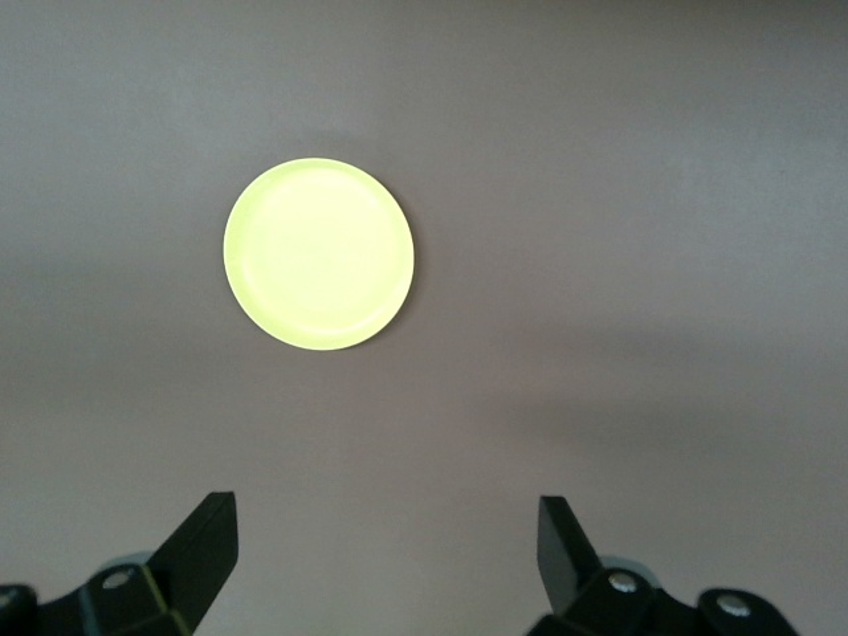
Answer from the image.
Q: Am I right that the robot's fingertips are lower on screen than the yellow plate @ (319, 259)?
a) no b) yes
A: b)
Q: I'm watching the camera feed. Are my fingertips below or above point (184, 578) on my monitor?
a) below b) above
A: b)
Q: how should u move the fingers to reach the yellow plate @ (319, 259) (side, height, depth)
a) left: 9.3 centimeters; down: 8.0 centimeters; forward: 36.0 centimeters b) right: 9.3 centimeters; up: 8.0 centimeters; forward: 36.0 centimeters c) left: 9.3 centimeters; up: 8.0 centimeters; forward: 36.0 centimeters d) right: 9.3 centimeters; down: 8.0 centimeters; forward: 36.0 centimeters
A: c)
